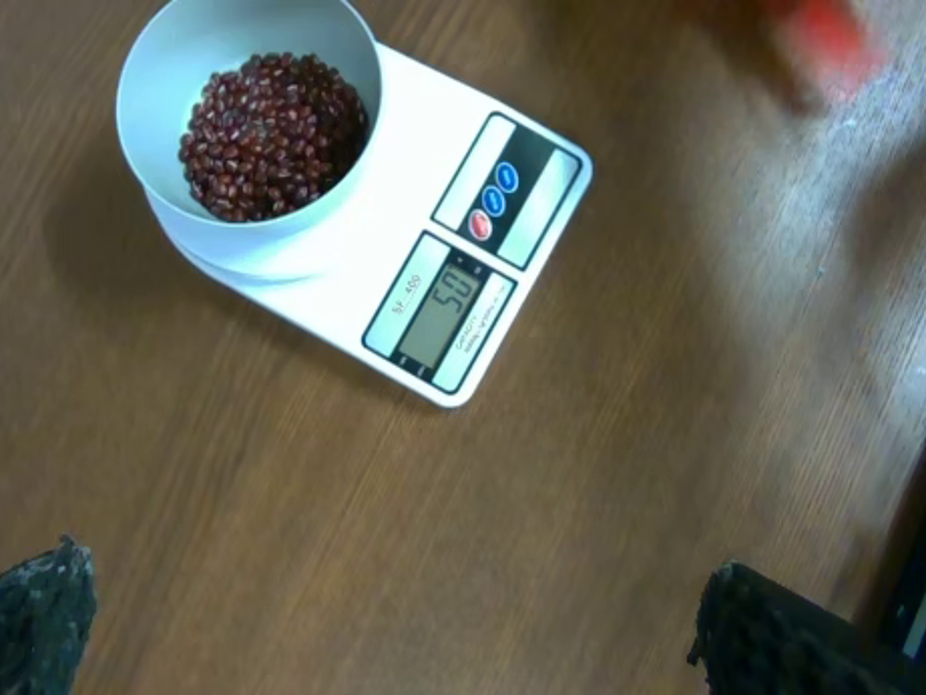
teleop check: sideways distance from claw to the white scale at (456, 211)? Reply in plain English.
Close to 2.6 cm to the right.
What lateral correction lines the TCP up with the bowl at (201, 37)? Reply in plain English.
It's 9.8 cm to the left.
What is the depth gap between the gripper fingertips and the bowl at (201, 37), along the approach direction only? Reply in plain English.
27.7 cm more.
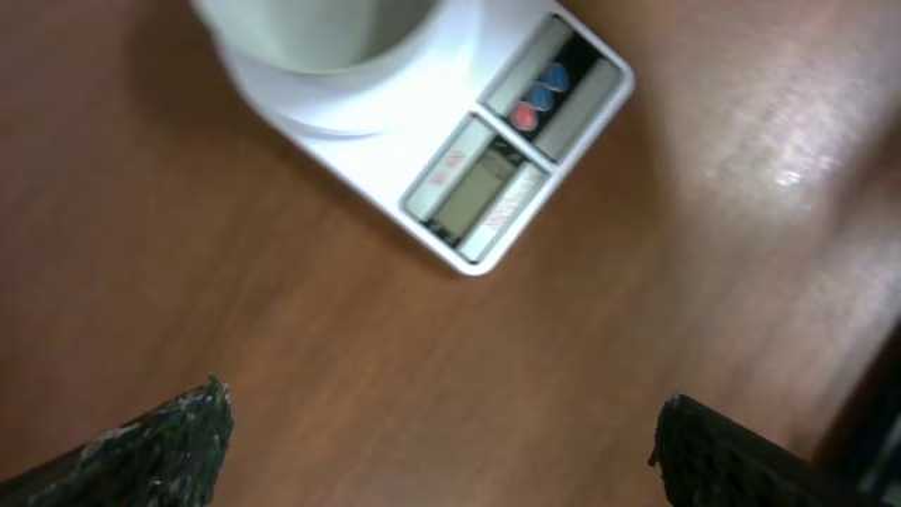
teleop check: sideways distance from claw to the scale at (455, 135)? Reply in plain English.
Close to 0.3 cm to the right.
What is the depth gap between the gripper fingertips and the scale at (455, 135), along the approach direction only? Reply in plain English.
18.5 cm more.
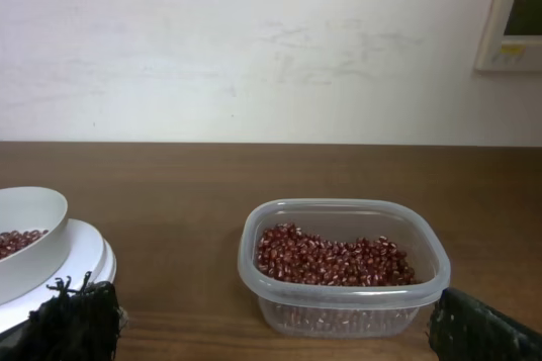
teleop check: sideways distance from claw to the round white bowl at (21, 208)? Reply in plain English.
Close to 25.0 cm to the left.
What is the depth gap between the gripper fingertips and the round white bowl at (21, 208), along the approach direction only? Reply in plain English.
20.0 cm more.
